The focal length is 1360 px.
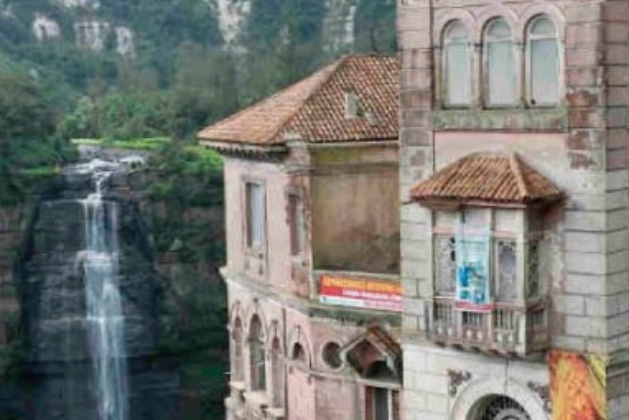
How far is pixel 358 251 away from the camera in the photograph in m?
31.2

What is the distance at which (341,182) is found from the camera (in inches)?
1220

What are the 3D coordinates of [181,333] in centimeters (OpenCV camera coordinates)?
(-677, 631, 6943)

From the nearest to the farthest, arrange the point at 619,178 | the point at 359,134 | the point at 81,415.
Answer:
1. the point at 619,178
2. the point at 359,134
3. the point at 81,415

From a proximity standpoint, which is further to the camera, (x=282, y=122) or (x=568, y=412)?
(x=282, y=122)

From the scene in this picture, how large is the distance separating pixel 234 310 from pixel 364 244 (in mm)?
5471

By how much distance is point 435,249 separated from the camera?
25.5m

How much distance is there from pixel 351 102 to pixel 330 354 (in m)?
5.80

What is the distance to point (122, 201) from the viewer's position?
69.1m

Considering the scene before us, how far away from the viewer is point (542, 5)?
2408 centimetres

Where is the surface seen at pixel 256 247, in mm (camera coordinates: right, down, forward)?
(-1442, 936, 33532)

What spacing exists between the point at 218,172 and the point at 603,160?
1955 inches

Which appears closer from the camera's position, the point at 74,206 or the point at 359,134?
the point at 359,134

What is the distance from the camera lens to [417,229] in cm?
2609

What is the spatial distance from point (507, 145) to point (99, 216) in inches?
1787

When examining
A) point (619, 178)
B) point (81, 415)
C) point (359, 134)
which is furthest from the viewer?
point (81, 415)

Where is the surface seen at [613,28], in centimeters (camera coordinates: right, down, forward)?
(523, -317, 2363)

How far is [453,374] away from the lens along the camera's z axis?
25684 millimetres

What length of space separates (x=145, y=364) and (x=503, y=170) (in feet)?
150

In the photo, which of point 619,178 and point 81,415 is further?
point 81,415

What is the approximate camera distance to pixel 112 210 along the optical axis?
68.2m

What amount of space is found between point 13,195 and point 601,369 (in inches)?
1924

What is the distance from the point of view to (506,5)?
24.6 meters
